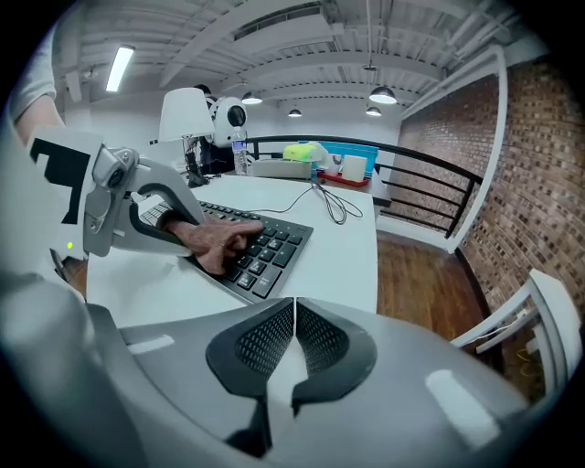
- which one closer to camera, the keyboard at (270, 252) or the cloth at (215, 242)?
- The cloth
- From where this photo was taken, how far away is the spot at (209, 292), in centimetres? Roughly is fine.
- 13 centimetres
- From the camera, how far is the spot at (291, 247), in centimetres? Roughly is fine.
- 17 centimetres
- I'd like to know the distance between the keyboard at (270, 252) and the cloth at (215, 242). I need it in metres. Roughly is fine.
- 0.06 metres
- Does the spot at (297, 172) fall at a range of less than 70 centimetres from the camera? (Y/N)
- Y
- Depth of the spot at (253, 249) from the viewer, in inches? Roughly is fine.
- 6 inches
